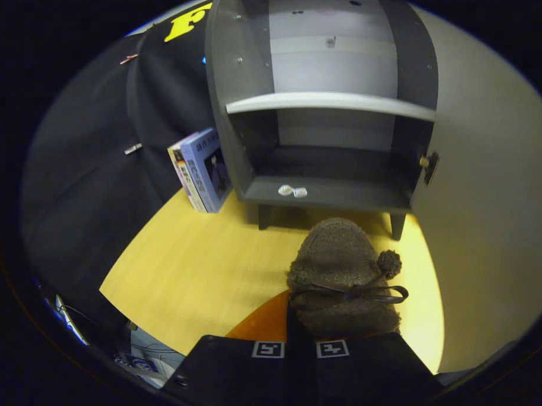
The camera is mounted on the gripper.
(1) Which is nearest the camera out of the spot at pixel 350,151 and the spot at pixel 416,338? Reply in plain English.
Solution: The spot at pixel 416,338, it seems.
